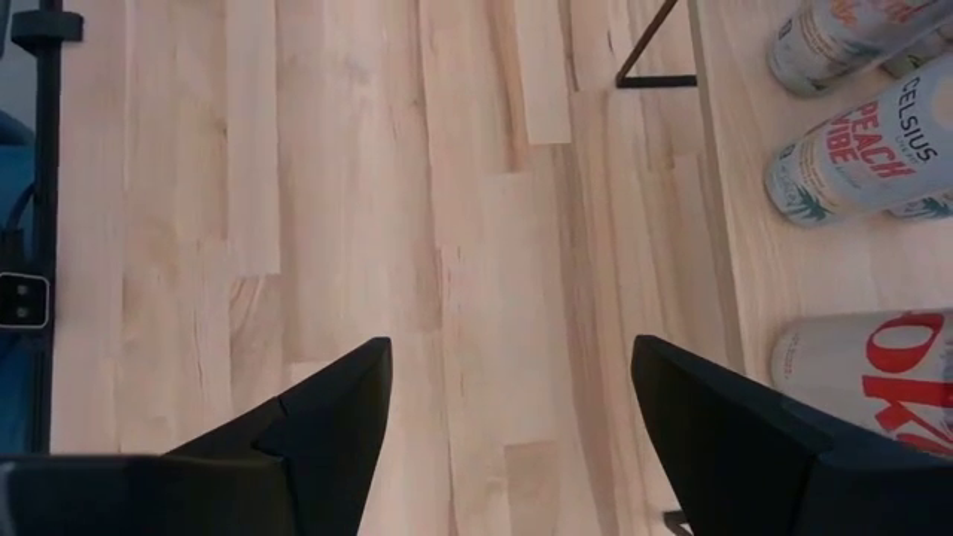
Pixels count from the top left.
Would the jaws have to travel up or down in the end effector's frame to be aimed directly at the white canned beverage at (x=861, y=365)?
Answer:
down
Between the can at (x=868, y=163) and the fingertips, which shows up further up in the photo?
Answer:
the can at (x=868, y=163)
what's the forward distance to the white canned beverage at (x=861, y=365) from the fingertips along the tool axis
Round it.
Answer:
10 centimeters
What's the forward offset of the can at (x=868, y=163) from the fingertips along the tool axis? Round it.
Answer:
14 centimeters
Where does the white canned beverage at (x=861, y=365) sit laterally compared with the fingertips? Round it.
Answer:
right by 17 centimeters
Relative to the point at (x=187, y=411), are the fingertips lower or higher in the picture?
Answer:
higher
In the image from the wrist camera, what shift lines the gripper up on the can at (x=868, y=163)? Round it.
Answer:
right by 18 centimeters, then up by 2 centimeters
